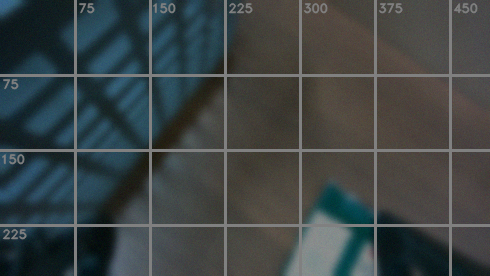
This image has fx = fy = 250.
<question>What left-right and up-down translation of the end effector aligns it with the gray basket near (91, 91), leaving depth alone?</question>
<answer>Left by 8.0 cm, up by 3.8 cm.</answer>
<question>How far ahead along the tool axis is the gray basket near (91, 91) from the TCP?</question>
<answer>5.5 cm.</answer>
